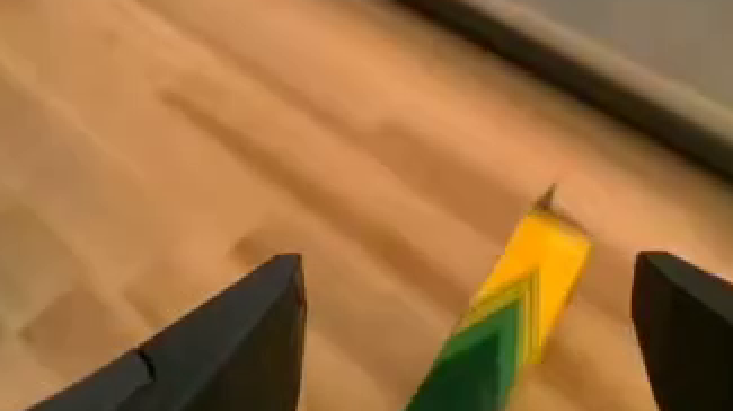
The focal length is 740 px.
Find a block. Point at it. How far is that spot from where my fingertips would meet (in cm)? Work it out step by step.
Where the fingertips would meet: at (477, 285), depth ≈ 10.9 cm
Block: at (488, 342), depth ≈ 25.5 cm
Forward = object depth - fingertip depth = 25.5 - 10.9 = 14.6 cm
Right of the fingertips ≈ 1.8 cm
Down from the fingertips ≈ 4.5 cm
Straight-line distance = sqrt(forward^2 + right^2 + down^2) = sqrt(14.6^2 + 1.8^2 + 4.5^2) = 15.4 cm
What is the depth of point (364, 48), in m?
0.44
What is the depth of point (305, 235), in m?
0.37
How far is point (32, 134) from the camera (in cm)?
41.0
